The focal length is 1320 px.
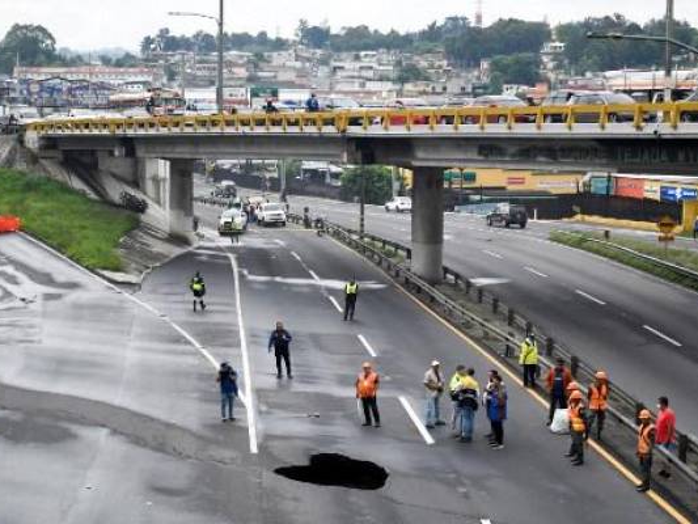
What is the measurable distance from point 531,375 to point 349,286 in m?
11.7

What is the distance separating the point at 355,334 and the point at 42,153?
145 feet

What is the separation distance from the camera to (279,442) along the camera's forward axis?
26.2 metres

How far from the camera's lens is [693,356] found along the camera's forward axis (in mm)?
37666

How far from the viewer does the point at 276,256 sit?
212 feet

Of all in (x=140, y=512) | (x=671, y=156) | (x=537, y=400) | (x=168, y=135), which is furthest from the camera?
(x=168, y=135)

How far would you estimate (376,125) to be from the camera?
5221 cm

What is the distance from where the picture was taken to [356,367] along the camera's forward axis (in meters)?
34.5

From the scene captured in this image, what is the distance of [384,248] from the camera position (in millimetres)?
66054

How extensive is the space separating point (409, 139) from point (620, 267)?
1424 centimetres

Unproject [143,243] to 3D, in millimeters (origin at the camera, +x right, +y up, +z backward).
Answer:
(-9826, 908, -63242)

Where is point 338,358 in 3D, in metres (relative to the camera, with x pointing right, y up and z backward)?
(-0.28, -2.61, -35.88)

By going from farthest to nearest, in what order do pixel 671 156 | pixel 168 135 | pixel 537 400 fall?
pixel 168 135, pixel 671 156, pixel 537 400

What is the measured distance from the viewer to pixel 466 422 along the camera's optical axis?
2610 centimetres

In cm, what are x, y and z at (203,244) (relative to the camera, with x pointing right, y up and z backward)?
(-781, 95, -7104)

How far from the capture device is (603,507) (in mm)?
21962

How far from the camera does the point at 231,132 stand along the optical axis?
202 feet

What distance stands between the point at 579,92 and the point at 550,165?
2907 millimetres

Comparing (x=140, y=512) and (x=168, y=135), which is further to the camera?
(x=168, y=135)

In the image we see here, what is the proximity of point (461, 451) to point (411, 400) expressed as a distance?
487cm

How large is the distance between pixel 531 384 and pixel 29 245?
31475 mm

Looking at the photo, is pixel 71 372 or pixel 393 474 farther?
pixel 71 372

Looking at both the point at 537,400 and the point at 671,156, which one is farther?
the point at 671,156
